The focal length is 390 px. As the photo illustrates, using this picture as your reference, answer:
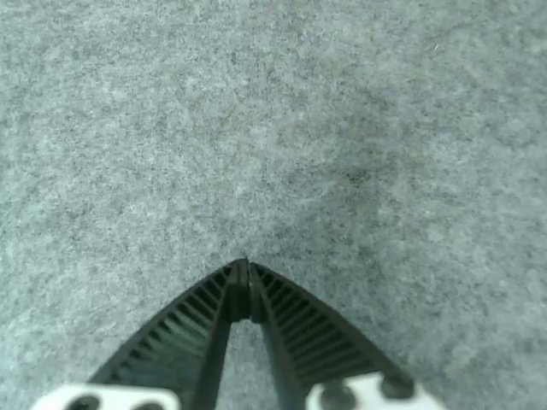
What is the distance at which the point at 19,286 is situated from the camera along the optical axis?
152 millimetres

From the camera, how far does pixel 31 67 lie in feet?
0.590

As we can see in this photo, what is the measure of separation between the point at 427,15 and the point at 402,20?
1.3 centimetres

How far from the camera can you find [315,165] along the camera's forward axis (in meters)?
0.168

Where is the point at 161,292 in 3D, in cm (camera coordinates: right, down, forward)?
(-4.4, 3.4, 15.3)

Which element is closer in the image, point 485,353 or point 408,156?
point 485,353

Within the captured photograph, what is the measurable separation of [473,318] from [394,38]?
0.132 m

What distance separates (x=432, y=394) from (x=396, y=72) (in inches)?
5.44

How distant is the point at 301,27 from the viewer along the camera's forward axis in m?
0.188

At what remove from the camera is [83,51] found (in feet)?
0.599

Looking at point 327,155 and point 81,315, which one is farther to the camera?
point 327,155

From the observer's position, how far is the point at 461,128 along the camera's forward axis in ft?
0.573

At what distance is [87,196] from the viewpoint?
0.163 meters

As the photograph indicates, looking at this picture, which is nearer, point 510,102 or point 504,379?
point 504,379

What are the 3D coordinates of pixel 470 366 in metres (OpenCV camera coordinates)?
(0.075, 0.061, 0.147)

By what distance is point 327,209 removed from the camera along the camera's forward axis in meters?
0.163

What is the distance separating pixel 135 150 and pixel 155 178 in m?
0.016

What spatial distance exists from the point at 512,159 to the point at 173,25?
168 millimetres

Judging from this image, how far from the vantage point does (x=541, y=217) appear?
164 millimetres

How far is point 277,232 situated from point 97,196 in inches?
3.04

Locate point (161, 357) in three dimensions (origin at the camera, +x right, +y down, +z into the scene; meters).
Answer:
(-0.024, 0.033, 0.084)
